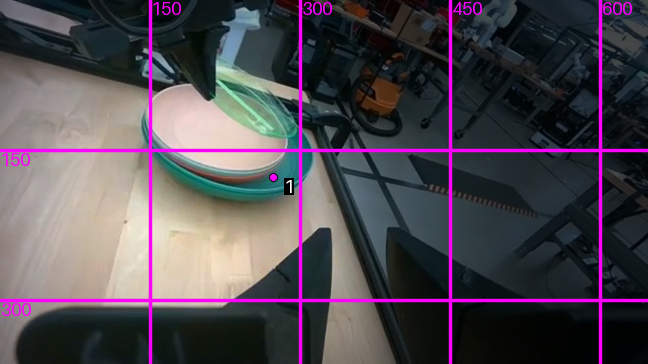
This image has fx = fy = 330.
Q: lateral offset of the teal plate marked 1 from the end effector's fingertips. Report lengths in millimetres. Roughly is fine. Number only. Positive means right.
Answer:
-86
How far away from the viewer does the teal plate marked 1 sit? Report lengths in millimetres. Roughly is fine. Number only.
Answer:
479
